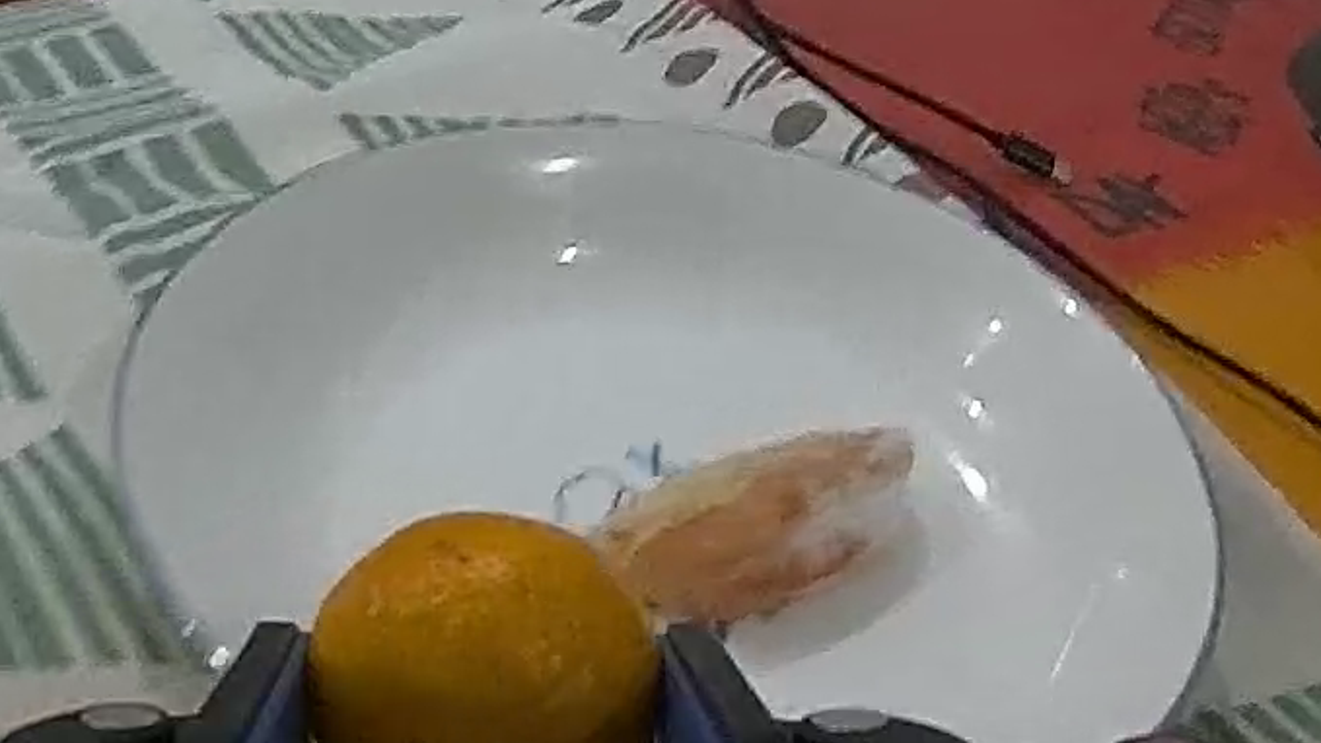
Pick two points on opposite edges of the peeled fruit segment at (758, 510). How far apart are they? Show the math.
Physical size ≈ 3.1 cm
Edge pixels: (734, 452), (798, 604)
Apparent size = √((798 − 734)² + (604 − 452)²) = 165 px
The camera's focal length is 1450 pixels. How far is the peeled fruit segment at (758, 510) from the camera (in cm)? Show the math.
Depth = focal length × physical size ÷ apparent size = 1450 × 3.1 ÷ 165 = 27.2 cm
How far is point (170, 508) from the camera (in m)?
0.233
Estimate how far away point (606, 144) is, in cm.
33.5
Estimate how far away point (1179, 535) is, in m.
0.247
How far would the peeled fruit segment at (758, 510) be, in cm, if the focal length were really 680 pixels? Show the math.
Depth = focal length × physical size ÷ apparent size = 680 × 3.1 ÷ 165 = 12.8 cm
